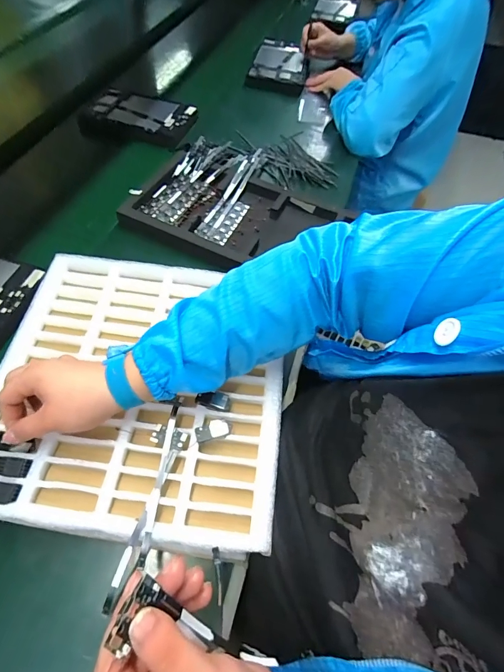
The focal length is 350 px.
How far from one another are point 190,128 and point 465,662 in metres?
0.95

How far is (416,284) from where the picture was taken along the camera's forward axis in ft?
0.98

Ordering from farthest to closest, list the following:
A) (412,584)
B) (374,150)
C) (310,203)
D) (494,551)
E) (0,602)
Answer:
1. (374,150)
2. (310,203)
3. (0,602)
4. (412,584)
5. (494,551)

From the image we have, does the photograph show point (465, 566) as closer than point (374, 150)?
Yes

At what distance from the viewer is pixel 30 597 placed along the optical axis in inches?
13.70

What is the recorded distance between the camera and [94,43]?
1.29 m

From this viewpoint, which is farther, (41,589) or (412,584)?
(41,589)

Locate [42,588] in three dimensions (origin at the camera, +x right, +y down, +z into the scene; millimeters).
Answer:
(-220, 262, 353)

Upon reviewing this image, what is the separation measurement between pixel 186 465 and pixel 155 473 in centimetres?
3.4

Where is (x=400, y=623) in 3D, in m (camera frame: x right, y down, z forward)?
(0.091, 0.181, 0.230)

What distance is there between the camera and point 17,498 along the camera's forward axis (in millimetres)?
341

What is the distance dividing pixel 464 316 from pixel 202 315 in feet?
0.72

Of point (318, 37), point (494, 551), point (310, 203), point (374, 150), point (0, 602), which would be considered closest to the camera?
point (494, 551)

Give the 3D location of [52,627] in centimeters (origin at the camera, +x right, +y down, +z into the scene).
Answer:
(-20.0, 28.9, 33.6)

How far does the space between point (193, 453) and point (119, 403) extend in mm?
101

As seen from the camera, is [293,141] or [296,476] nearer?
[296,476]

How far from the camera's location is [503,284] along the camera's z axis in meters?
0.25

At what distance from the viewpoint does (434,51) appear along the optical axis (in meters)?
0.78

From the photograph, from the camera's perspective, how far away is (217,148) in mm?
726

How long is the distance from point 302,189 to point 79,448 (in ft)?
2.07

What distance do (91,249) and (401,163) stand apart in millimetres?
850

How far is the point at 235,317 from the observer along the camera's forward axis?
0.35 meters

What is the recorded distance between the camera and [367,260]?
0.32 metres
